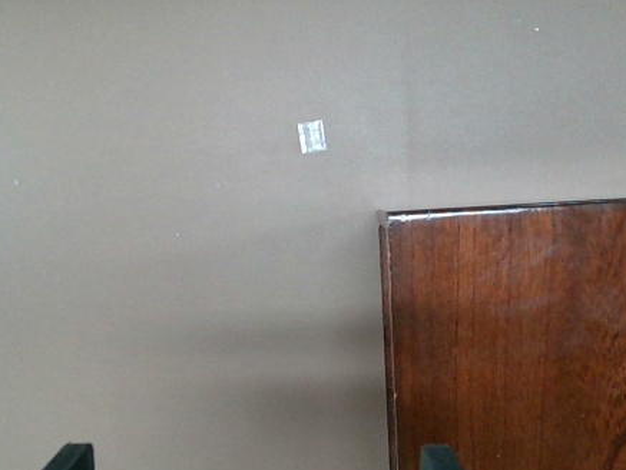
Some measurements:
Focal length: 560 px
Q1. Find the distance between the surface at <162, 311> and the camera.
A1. 56.1 centimeters.

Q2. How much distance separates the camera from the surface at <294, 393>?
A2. 55.4 centimeters.

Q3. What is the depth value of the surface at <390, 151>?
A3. 53.8 centimeters.

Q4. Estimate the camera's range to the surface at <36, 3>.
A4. 55.5 centimeters.

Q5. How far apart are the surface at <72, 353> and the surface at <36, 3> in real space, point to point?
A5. 36.0 centimeters.

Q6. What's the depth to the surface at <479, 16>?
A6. 52.8 centimeters.

